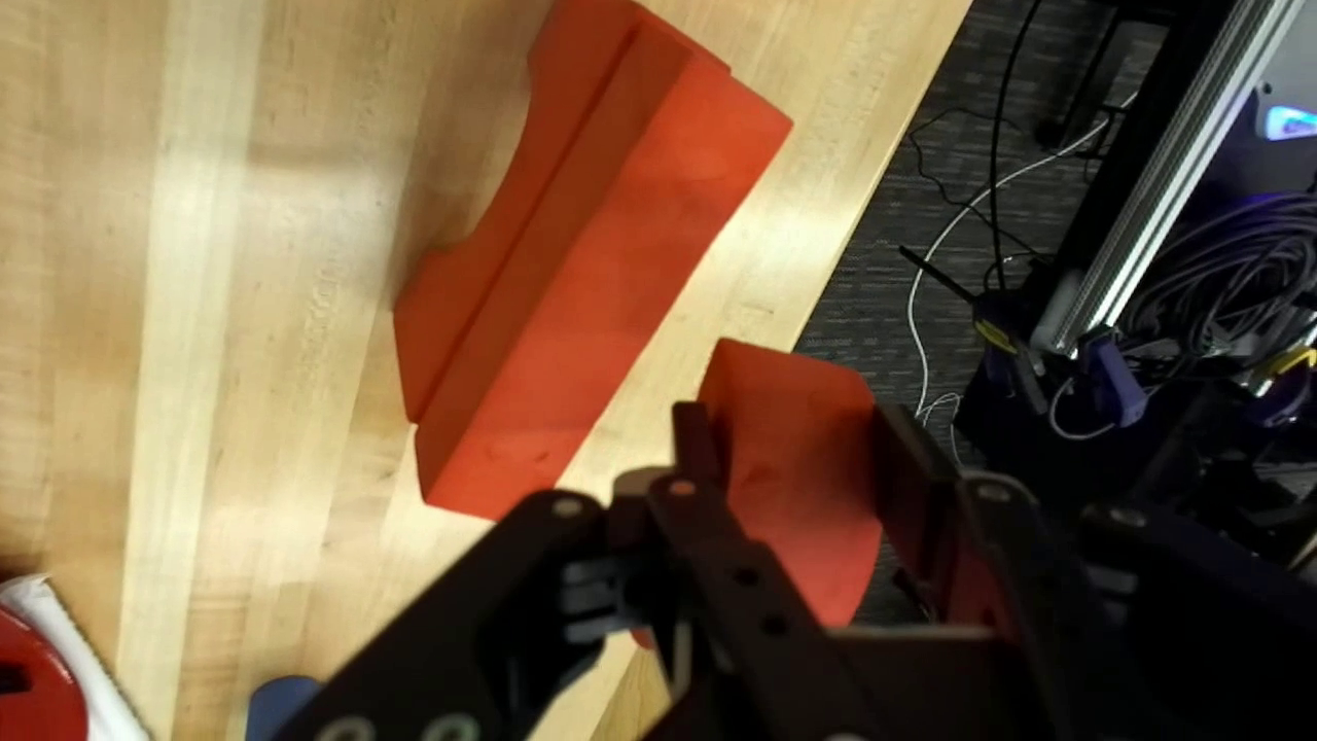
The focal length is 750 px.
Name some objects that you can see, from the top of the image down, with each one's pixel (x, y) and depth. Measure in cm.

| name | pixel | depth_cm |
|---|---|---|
| metal rail | [1239, 57] | 48.9 |
| red arch block | [639, 145] | 18.5 |
| black cable bundle | [1231, 289] | 57.3 |
| white cloth | [30, 598] | 31.0 |
| blue cylindrical object | [271, 705] | 38.8 |

